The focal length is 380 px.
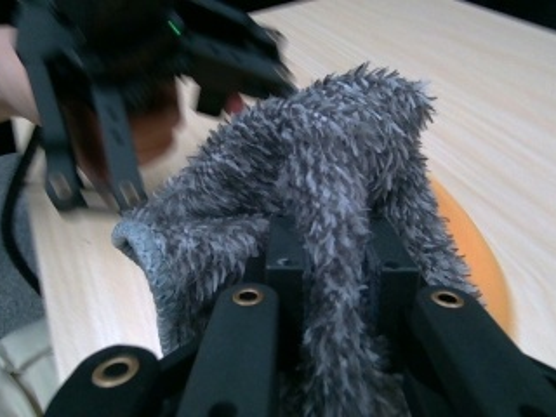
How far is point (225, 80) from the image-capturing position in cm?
17.4

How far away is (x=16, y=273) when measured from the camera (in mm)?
1083

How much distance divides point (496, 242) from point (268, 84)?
179mm

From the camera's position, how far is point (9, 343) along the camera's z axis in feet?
1.030

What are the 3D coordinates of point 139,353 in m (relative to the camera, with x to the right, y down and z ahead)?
(-0.022, 0.023, 0.061)

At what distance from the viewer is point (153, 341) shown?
20.8cm

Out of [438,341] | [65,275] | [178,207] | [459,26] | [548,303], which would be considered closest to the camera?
[438,341]

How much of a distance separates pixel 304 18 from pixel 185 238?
52.6 cm

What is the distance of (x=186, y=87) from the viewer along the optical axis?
40.8 cm

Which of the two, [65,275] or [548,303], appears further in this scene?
[65,275]

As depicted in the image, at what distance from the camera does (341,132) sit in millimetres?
87

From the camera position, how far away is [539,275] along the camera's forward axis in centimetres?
22.2

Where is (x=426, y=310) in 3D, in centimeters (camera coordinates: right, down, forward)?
(2.6, 1.8, 6.6)

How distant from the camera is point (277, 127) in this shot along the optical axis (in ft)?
0.300

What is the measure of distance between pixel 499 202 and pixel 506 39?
0.300m

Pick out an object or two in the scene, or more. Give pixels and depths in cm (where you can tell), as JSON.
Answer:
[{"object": "orange plush", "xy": [468, 252]}, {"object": "grey fur", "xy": [329, 148], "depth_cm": 8.7}]

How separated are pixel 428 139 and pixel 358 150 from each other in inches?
10.25

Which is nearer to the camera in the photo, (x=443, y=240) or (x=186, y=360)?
(x=186, y=360)
